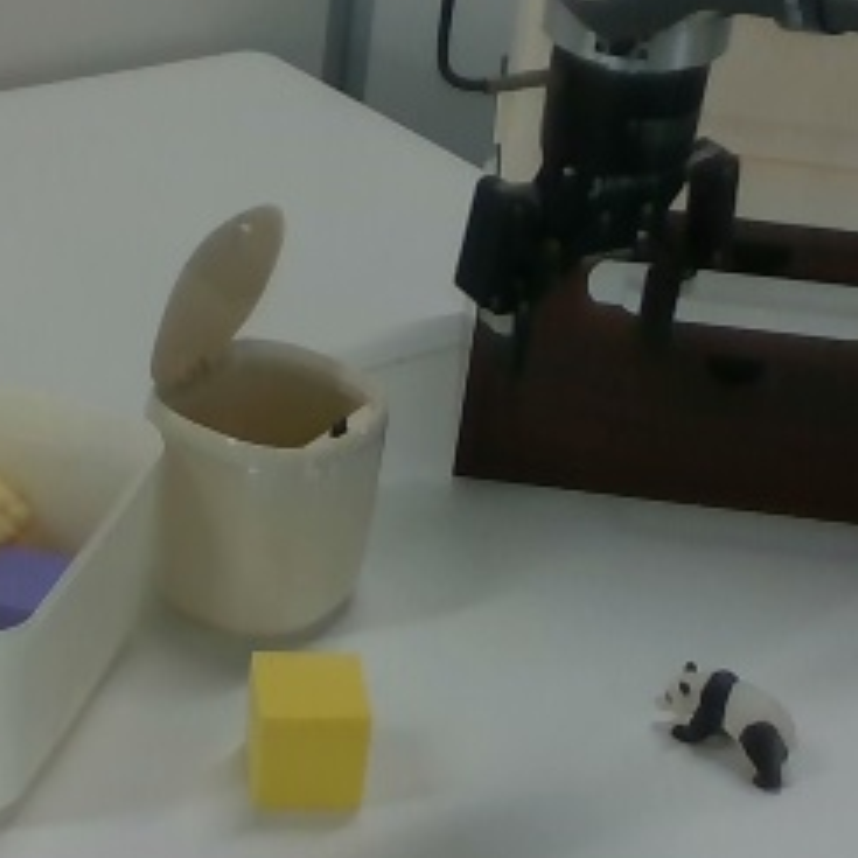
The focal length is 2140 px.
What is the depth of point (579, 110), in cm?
99.1
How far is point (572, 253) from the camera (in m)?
1.032
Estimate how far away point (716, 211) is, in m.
1.068
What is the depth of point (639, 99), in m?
0.977
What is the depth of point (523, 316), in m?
1.048
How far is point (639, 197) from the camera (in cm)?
103.8
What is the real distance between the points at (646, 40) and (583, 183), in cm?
8.5
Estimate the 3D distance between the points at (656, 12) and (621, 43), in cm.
13.0
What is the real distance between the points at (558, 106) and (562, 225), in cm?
5.8
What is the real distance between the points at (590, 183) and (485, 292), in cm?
7.1
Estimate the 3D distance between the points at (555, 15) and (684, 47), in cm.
6.3
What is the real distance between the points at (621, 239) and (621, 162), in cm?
6.2
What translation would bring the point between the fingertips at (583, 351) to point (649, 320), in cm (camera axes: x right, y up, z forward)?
3.6, 1.8, 1.4
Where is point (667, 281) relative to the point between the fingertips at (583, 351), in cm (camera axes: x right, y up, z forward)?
4.2, 3.5, -0.6
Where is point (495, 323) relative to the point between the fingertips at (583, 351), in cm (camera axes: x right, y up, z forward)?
-4.8, 1.0, -3.6
